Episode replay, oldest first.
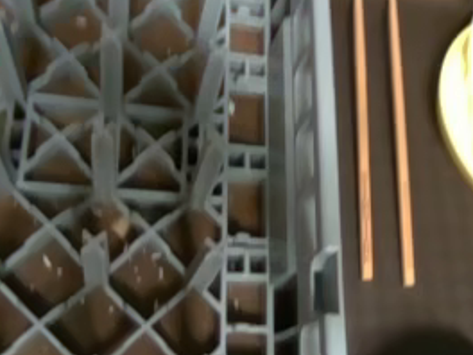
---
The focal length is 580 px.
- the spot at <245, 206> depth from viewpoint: 366 mm
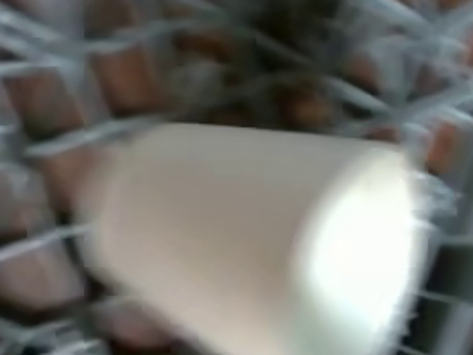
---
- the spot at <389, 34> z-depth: 314 mm
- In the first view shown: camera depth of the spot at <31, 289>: 332 mm
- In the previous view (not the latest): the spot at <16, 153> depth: 348 mm
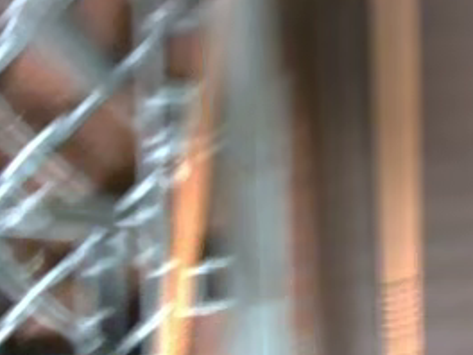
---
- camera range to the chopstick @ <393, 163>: 234 mm
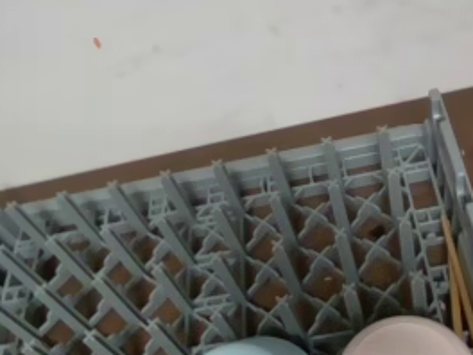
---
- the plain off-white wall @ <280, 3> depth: 585 mm
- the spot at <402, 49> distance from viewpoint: 620 mm
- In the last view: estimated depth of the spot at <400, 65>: 636 mm
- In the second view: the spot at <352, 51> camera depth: 310 mm
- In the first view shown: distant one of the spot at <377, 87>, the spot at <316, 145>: the spot at <377, 87>
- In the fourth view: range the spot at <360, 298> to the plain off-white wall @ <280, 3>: 298 mm
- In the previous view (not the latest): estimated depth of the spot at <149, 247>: 226 mm
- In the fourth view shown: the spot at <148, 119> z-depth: 691 mm
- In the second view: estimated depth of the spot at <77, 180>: 282 mm
